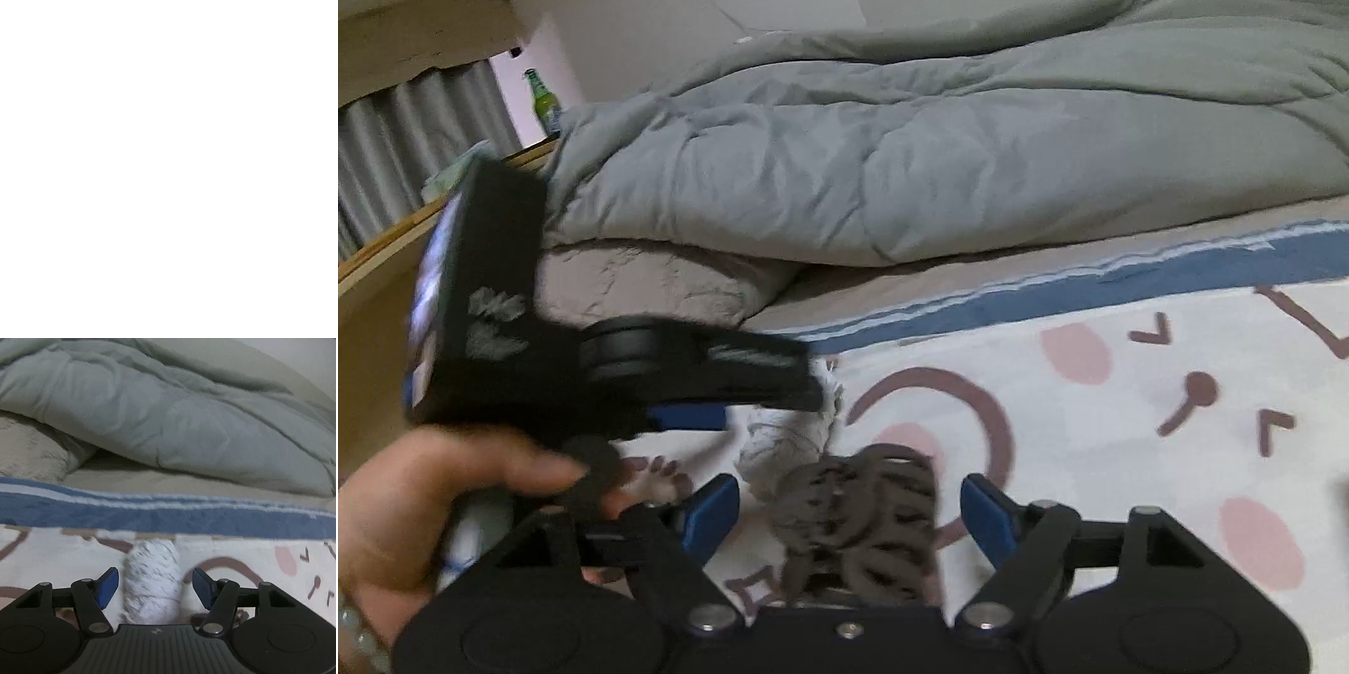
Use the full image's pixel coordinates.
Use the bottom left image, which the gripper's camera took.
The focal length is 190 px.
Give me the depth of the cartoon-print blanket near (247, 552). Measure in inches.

7.8in

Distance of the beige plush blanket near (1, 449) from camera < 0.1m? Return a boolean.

False

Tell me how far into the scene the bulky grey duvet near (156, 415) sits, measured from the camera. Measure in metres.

0.290m

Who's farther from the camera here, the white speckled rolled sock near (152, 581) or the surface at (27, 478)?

The surface at (27, 478)

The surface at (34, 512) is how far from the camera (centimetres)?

18.6cm

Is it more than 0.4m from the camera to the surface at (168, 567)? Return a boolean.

False

